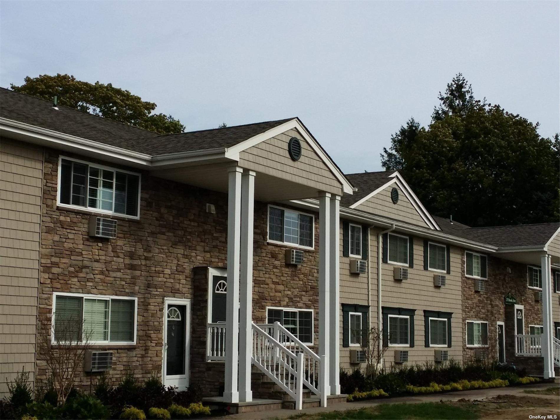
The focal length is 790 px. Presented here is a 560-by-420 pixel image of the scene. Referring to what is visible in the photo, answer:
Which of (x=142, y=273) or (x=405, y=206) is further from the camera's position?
(x=405, y=206)

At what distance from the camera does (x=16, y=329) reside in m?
13.8

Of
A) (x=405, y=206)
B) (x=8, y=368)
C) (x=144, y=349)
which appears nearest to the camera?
(x=8, y=368)

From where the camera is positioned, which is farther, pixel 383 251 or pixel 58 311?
pixel 383 251

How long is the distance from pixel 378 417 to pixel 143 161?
6.78m

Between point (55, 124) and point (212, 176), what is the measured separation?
344cm

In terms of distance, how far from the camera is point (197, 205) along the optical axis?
17.9 m

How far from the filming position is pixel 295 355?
16.6 m

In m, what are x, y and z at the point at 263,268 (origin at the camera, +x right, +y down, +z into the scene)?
(-0.40, 1.45, 19.75)

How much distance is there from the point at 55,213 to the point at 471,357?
18.3 meters

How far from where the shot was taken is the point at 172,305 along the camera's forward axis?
17234 millimetres

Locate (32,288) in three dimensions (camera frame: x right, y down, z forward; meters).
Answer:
(-4.43, 1.41, 14.15)

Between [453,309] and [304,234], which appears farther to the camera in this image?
[453,309]

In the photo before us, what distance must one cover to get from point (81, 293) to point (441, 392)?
37.4ft

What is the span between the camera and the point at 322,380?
1733 centimetres

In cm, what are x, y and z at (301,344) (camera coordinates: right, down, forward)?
(49, 298, 1753)

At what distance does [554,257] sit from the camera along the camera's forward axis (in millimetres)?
30359

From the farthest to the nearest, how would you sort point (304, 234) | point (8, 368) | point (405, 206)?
point (405, 206) > point (304, 234) > point (8, 368)

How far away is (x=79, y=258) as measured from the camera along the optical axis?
15125 millimetres

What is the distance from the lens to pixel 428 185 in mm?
48031

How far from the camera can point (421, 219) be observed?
27.1m

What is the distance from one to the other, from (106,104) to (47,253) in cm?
2714

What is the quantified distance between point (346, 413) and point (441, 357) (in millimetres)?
11982
